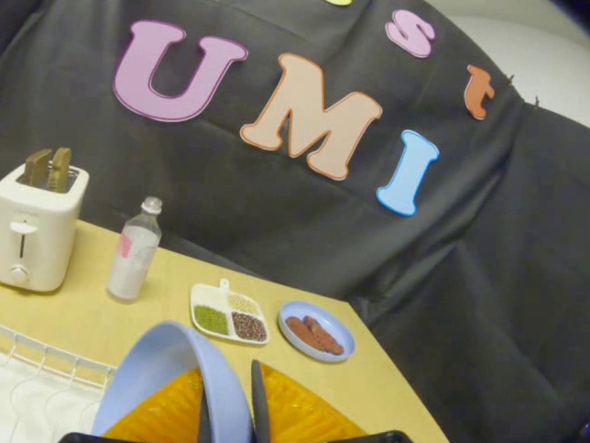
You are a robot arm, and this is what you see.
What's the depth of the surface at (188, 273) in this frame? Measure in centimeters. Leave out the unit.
58.3
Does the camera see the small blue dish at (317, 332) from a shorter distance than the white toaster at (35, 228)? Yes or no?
No
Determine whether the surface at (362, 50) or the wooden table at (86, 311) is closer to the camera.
wooden table at (86, 311)
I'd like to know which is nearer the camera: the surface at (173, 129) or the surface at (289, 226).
surface at (173, 129)
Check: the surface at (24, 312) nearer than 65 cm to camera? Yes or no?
Yes
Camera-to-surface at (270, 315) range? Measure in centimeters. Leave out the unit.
58.7
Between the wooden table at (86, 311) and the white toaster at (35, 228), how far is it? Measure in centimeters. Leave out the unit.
16.3
